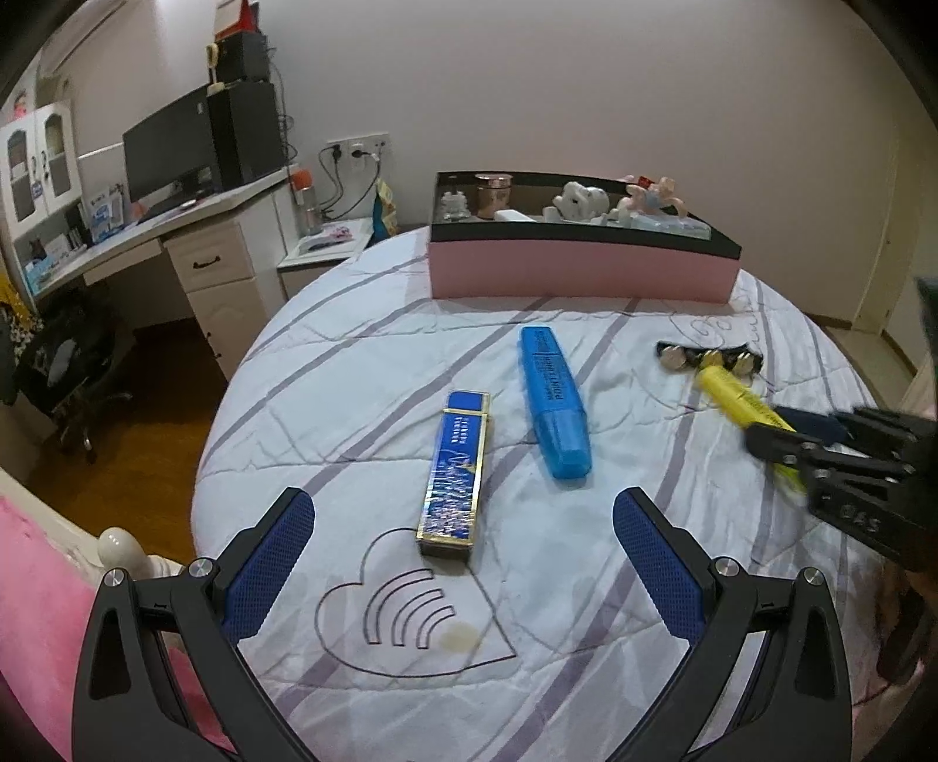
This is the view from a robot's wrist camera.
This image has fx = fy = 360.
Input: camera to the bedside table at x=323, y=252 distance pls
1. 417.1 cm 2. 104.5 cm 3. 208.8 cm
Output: 2. 104.5 cm
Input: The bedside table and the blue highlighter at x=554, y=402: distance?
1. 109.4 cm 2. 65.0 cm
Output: 1. 109.4 cm
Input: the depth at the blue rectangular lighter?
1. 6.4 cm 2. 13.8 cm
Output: 2. 13.8 cm
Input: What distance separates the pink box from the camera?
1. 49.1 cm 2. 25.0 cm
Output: 2. 25.0 cm
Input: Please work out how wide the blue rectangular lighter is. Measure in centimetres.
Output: 2.0 cm
